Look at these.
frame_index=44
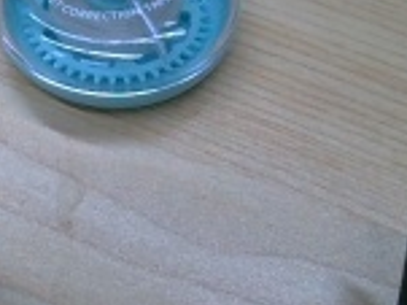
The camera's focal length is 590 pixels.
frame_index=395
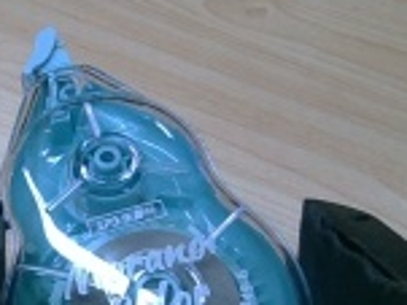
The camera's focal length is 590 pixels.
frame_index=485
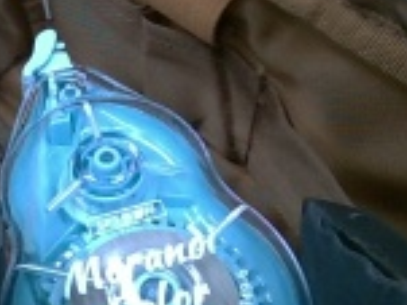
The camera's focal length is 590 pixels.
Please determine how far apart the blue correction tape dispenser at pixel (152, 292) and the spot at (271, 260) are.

0.7 inches

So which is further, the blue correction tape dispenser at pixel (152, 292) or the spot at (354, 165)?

the spot at (354, 165)

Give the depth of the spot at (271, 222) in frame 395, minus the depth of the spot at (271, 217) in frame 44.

3.9 inches

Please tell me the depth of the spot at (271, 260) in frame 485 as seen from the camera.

3.5 inches

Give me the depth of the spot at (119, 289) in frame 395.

3.2 inches

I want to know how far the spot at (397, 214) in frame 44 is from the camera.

4.7 inches

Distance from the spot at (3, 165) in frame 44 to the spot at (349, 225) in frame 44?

2.7 inches

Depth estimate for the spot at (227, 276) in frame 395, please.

3.3 inches

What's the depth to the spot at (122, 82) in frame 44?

4.7 inches

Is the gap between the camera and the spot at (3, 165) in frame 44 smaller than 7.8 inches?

yes

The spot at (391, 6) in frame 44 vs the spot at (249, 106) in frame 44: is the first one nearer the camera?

no

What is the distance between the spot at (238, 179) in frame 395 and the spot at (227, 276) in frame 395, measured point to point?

5.6 inches

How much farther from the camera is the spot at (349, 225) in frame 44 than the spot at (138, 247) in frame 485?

1.3 inches

